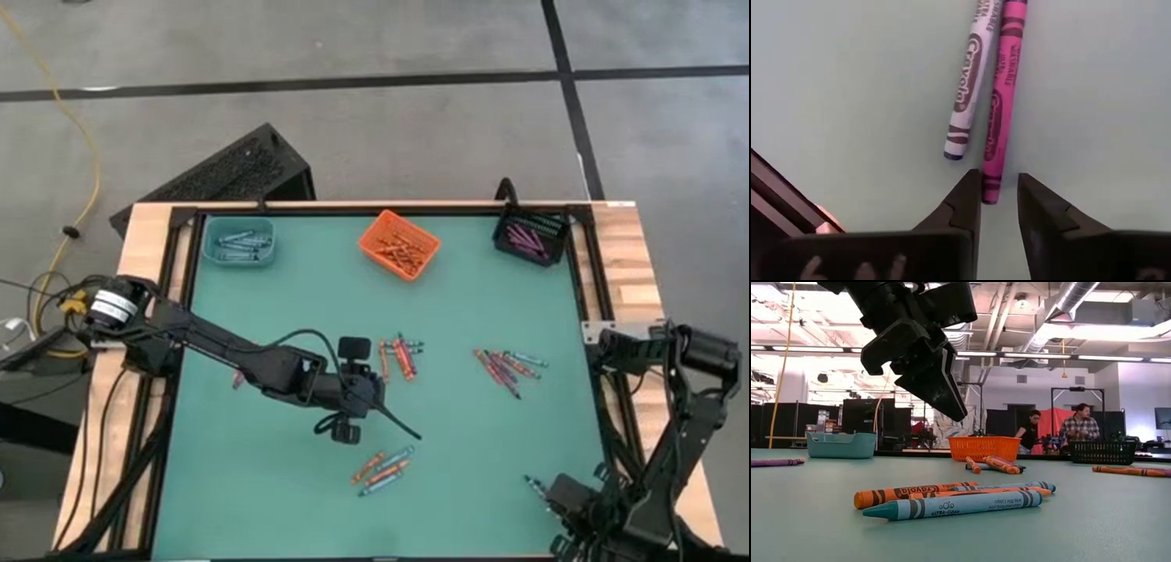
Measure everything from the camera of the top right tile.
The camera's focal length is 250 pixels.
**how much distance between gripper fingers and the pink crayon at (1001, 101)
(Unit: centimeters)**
I estimate 3.5 centimeters.

